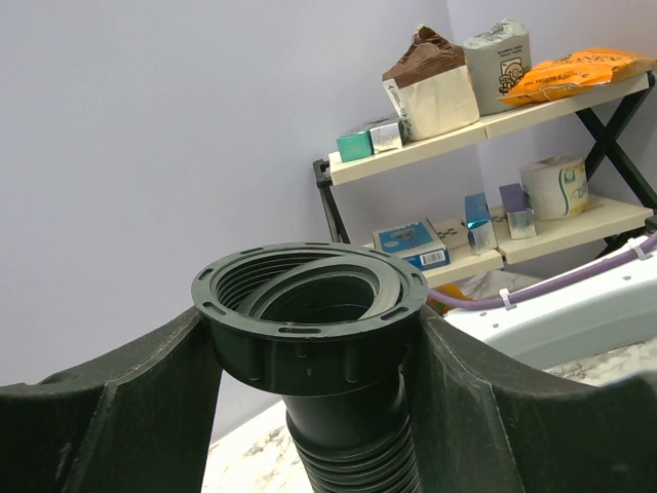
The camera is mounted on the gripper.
measured depth of pixel x=256, y=190 - 775 mm
range to pixel x=423, y=301 - 112 mm
pixel x=507, y=206 vs pixel x=73, y=378 farther - pixel x=507, y=206
